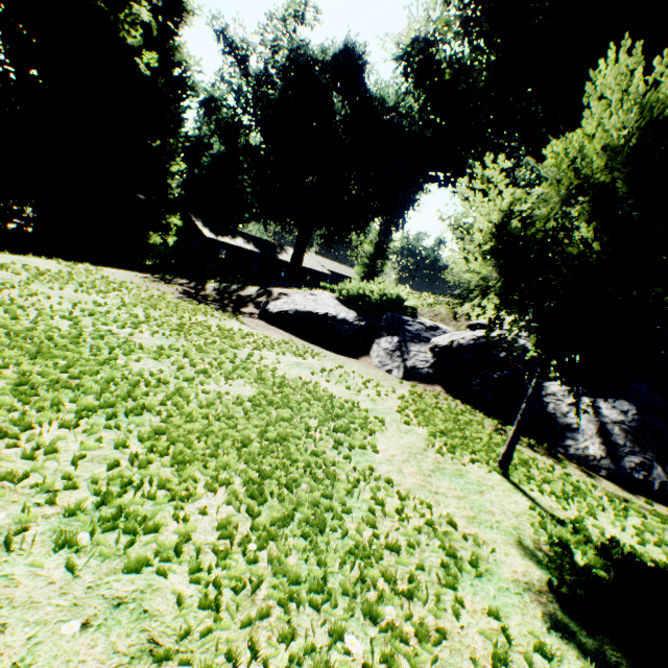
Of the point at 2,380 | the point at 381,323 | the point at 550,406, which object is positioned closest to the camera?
the point at 2,380

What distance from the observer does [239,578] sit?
193 cm

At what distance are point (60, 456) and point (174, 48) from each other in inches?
1150

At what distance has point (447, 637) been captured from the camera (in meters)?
1.98

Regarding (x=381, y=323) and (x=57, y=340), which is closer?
(x=57, y=340)

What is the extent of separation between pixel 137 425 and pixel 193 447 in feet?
1.94

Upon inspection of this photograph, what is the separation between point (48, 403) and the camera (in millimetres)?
3002

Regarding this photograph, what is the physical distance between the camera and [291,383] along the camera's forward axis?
5.46 metres

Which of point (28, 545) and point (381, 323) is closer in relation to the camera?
point (28, 545)

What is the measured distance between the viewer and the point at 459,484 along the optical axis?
12.5 feet

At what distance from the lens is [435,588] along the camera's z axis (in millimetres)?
2305

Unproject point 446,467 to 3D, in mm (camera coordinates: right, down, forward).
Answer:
(1400, 1661, 4168)

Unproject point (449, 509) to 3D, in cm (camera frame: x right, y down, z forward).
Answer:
(113, 172, 328)

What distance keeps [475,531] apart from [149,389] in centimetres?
363

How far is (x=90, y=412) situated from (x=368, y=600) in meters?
2.89

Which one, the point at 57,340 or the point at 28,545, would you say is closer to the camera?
the point at 28,545

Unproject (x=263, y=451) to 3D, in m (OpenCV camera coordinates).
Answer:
(-0.68, 1.13, 3.21)

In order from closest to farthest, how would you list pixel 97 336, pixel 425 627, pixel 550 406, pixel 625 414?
pixel 425 627 → pixel 97 336 → pixel 625 414 → pixel 550 406

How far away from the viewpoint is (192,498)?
8.07ft

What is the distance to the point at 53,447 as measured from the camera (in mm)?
2498

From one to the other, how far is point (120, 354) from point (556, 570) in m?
5.48

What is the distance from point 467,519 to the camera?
126 inches

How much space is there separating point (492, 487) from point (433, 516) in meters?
1.30
